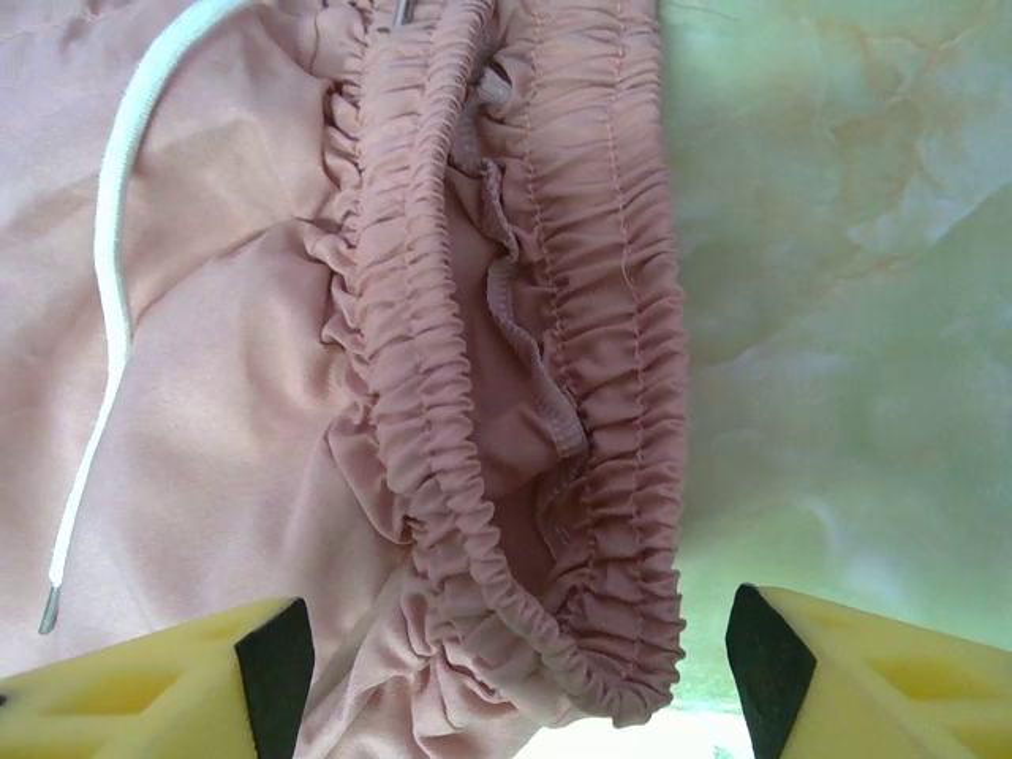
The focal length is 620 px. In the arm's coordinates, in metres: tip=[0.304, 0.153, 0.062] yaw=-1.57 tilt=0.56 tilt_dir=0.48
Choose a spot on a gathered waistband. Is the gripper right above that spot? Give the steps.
Gathered waistband: at (619, 397)
Spot straight below the gripper: (571, 564)
Error right in the picture ≈ 0.010 m
Error up in the picture ≈ 0.035 m
Picture right, in the arm's axes = (cos(yaw), sin(yaw)) = (cos(-1.57), sin(-1.57)) = (0.001, -1.000)
Picture up, in the arm's axes = (-sin(yaw), cos(yaw)) = (1.000, 0.001)
Move = error right × picture right + error up × picture up = 0.010 × (0.001, -1.000) + 0.035 × (1.000, 0.001) = (0.035, -0.010) m
New position = tip + move = (0.304, 0.153) + (0.035, -0.010) = (0.339, 0.143) m
Length of the move = √(0.035² + (-0.010)²) = 0.036 m
Lined up (within 0.02 m)? 0.036 ≥ 0.02, so no
